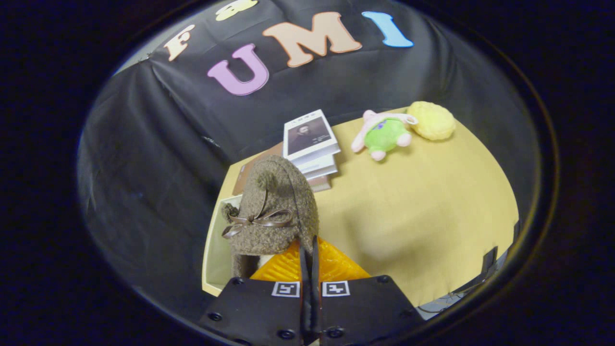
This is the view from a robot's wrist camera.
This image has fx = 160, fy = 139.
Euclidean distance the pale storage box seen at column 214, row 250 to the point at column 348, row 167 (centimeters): 47.7
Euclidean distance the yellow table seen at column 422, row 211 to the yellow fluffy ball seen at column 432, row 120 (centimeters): 32.6
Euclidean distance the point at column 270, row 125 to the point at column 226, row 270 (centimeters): 82.8
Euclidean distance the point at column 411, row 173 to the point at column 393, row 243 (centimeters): 22.8
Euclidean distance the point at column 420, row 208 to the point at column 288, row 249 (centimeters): 35.4
